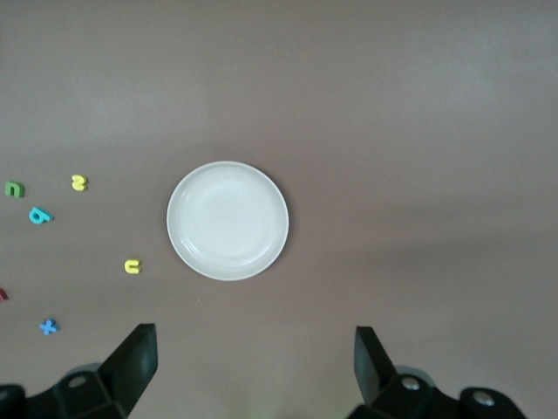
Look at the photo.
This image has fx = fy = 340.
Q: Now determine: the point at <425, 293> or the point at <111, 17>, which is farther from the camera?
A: point at <425, 293>
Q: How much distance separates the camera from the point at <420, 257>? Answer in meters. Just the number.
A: 0.59
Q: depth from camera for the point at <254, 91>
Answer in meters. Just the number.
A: 0.53
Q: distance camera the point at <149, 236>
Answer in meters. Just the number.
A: 0.58
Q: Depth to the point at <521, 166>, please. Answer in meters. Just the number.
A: 0.56
